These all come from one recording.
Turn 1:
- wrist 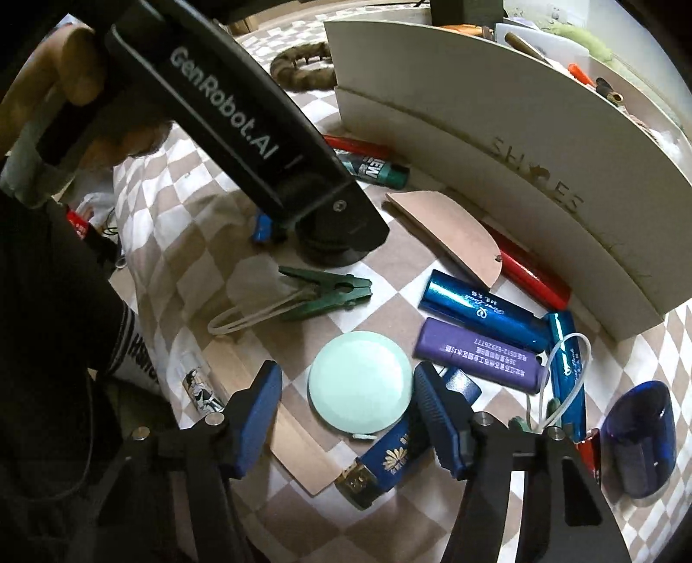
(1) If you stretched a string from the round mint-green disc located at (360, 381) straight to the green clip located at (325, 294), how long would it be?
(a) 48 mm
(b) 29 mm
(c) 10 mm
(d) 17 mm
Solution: a
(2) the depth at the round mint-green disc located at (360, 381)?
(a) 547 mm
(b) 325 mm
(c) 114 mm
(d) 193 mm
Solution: c
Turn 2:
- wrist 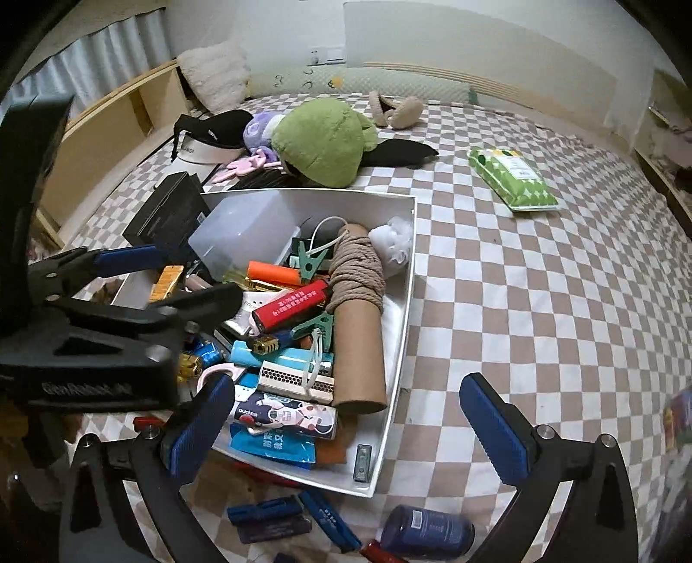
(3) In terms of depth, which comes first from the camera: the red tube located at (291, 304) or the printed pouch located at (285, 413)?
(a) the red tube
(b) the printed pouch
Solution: b
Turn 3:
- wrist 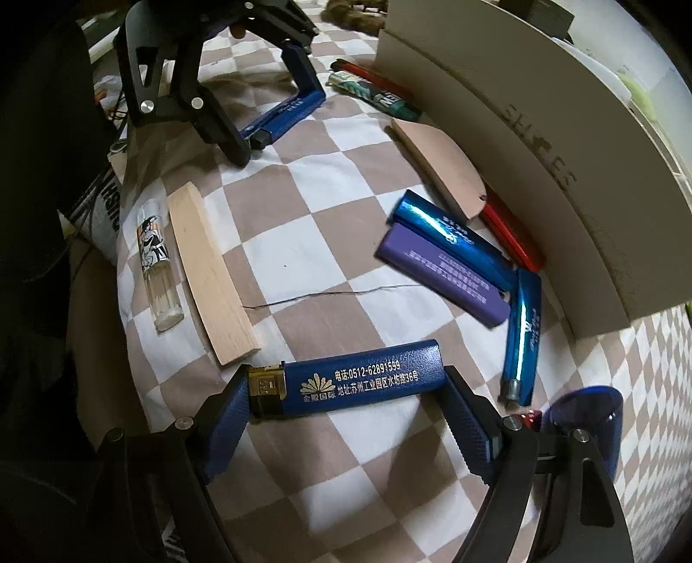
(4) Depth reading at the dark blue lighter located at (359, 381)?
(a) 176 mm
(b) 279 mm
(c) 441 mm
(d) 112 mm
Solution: d
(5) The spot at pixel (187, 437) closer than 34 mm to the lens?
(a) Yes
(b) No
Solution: b
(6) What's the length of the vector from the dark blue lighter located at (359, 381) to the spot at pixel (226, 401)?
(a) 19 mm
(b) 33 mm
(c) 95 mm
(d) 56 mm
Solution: d
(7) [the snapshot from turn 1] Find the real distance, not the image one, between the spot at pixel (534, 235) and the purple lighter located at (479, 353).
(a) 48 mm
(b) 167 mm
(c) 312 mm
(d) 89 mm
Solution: d
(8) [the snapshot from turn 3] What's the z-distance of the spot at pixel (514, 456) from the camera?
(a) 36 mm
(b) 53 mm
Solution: b
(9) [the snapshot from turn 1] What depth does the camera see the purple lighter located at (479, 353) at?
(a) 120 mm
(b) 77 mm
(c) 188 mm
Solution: a
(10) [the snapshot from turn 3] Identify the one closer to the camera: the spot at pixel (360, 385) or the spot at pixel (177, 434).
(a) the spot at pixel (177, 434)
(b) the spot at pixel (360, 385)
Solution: a
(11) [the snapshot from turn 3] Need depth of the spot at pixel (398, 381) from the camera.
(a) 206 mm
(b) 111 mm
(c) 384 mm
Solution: b
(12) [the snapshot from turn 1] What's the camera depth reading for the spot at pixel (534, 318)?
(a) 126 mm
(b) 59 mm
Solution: a
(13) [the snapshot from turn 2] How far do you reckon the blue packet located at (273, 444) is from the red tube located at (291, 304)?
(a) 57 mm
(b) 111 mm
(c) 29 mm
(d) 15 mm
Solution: b
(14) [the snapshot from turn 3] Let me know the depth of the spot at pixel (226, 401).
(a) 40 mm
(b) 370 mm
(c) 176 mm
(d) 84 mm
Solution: d
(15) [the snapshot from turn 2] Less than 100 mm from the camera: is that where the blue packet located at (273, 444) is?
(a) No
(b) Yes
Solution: a
